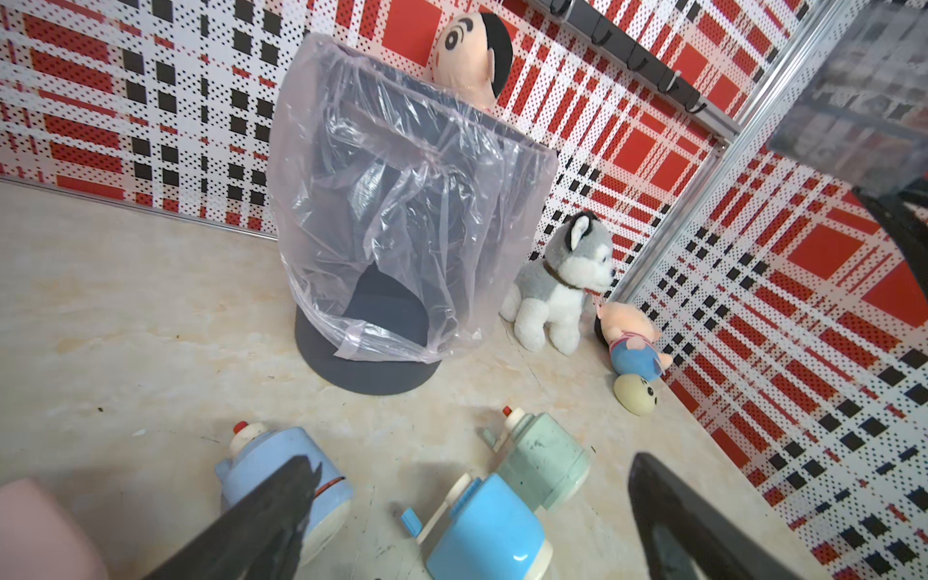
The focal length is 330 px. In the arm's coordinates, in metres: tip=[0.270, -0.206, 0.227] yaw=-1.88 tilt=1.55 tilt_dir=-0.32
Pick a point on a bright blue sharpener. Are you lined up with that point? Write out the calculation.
Bright blue sharpener: pixel (486, 532)
Where the gripper would land if it went straight down: below the picture
Offset right in the picture ≈ 0.075 m
Offset up in the picture ≈ 0.065 m
Picture right, in the arm's axes = (cos(yaw), sin(yaw)) = (cos(-1.88), sin(-1.88)) = (-0.304, -0.953)
Picture up, in the arm's axes = (-sin(yaw), cos(yaw)) = (0.953, -0.304)
Move = offset right × picture right + offset up × picture up = 0.075 × (-0.304, -0.953) + 0.065 × (0.953, -0.304) = (0.039, -0.091) m
Target = tip + move = (0.270, -0.206) + (0.039, -0.091) = (0.309, -0.297) m
Distance to move = √(0.039² + (-0.091)²) = 0.099 m
Lined up (within 0.02 m)? 0.099 ≥ 0.02, so no
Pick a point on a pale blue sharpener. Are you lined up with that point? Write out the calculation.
Pale blue sharpener: pixel (269, 452)
Where the gripper would land if it went straight down: below the picture
Offset right in the picture ≈ -0.077 m
Offset up in the picture ≈ 0.075 m
Picture right, in the arm's axes = (cos(yaw), sin(yaw)) = (cos(-1.88), sin(-1.88)) = (-0.304, -0.953)
Picture up, in the arm's axes = (-sin(yaw), cos(yaw)) = (0.953, -0.304)
Move = offset right × picture right + offset up × picture up = -0.077 × (-0.304, -0.953) + 0.075 × (0.953, -0.304) = (0.095, 0.051) m
Target = tip + move = (0.270, -0.206) + (0.095, 0.051) = (0.365, -0.155) m
Distance to move = √(0.095² + 0.051²) = 0.108 m
Lined up (within 0.02 m)? 0.108 ≥ 0.02, so no
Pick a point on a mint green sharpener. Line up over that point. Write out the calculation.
Mint green sharpener: pixel (544, 462)
Where the gripper would land if it went straight down: below the picture
Offset right in the picture ≈ 0.137 m
Offset up in the picture ≈ 0.132 m
Picture right, in the arm's axes = (cos(yaw), sin(yaw)) = (cos(-1.88), sin(-1.88)) = (-0.304, -0.953)
Picture up, in the arm's axes = (-sin(yaw), cos(yaw)) = (0.953, -0.304)
Move = offset right × picture right + offset up × picture up = 0.137 × (-0.304, -0.953) + 0.132 × (0.953, -0.304) = (0.084, -0.171) m
Target = tip + move = (0.270, -0.206) + (0.084, -0.171) = (0.354, -0.377) m
Distance to move = √(0.084² + (-0.171)²) = 0.191 m
Lined up before the move (within 0.02 m)? 0.191 ≥ 0.02, so no
